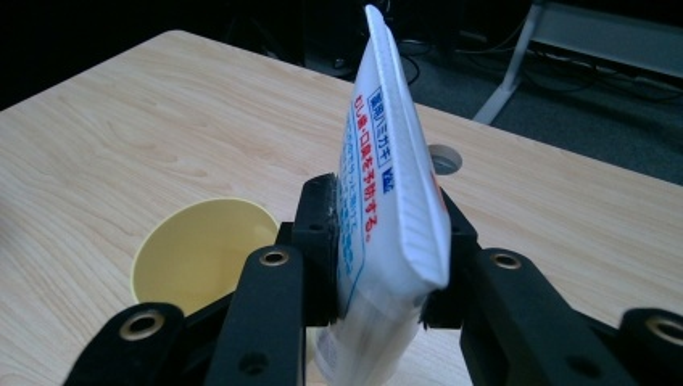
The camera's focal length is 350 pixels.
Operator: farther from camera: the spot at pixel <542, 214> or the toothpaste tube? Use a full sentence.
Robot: Between the spot at pixel <542, 214> and the toothpaste tube, the object deeper in the scene is the spot at pixel <542, 214>.
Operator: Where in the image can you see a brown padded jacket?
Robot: I don't see the brown padded jacket anywhere in the frame.
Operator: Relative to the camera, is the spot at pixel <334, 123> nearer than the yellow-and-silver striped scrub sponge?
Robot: I don't see a yellow-and-silver striped scrub sponge.
